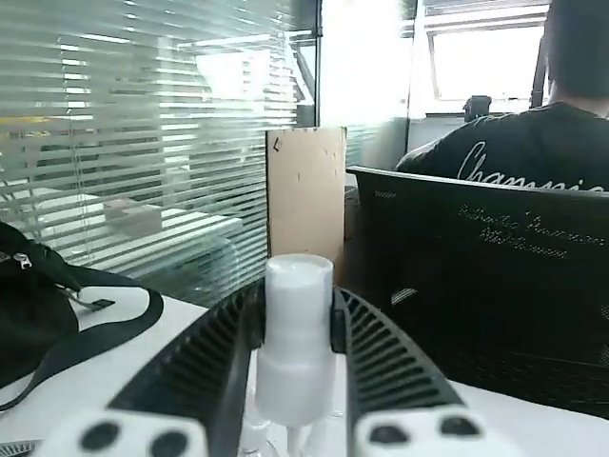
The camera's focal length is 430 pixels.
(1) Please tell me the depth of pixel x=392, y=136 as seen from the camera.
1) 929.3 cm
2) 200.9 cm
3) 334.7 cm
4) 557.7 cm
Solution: 2) 200.9 cm
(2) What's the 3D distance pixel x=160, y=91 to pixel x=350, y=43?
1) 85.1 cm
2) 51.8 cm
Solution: 1) 85.1 cm
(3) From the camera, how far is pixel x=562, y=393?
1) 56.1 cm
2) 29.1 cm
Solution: 1) 56.1 cm
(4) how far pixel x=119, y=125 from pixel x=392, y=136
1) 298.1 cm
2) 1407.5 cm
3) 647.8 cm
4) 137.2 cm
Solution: 4) 137.2 cm
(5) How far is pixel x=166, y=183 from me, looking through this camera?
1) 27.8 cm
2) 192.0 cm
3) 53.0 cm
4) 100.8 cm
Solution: 4) 100.8 cm
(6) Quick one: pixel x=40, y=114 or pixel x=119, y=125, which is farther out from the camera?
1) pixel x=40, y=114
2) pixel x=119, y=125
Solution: 2) pixel x=119, y=125
